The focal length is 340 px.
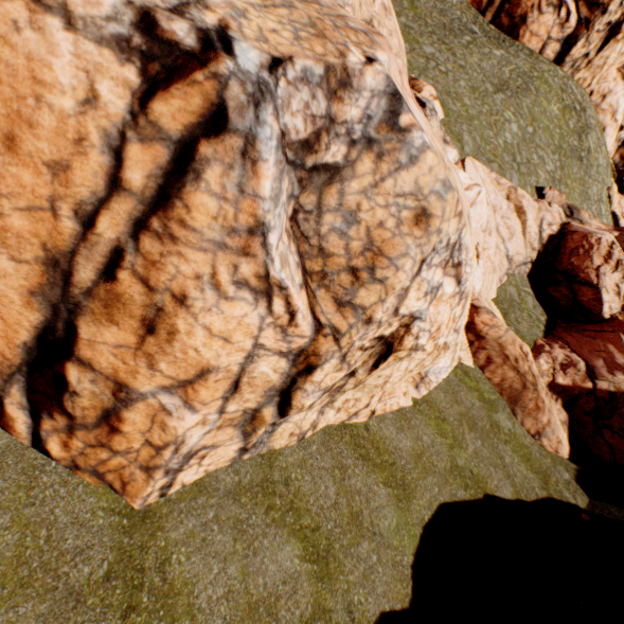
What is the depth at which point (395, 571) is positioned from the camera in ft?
28.1

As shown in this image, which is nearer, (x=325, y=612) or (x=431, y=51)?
(x=325, y=612)

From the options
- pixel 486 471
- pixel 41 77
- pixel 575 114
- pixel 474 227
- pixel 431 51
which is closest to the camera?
pixel 41 77

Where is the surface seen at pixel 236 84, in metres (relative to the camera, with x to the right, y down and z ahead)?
(-1.08, -3.30, 4.93)

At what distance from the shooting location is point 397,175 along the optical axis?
665cm

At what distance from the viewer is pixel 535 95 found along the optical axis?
29.8 m

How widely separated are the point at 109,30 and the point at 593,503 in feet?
62.5

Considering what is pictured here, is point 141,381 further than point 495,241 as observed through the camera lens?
No

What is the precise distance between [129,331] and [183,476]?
3.58 metres

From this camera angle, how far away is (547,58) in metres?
34.9

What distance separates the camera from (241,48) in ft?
16.8

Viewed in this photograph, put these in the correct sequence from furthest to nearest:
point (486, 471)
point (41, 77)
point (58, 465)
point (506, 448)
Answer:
point (506, 448) > point (486, 471) > point (58, 465) > point (41, 77)

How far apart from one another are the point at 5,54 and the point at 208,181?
306 centimetres

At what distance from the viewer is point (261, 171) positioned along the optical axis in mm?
5253

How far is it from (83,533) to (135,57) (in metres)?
8.21

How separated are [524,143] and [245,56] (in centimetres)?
2898

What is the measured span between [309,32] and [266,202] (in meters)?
3.17

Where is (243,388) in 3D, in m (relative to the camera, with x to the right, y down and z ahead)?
(-1.39, 1.55, 6.93)

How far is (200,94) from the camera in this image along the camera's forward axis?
481 centimetres

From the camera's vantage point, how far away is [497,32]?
1299 inches

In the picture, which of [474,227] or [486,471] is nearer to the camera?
[486,471]

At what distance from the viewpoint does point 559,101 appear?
3221 cm

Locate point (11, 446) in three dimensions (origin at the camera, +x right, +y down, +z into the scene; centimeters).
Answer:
(-587, 263, 676)
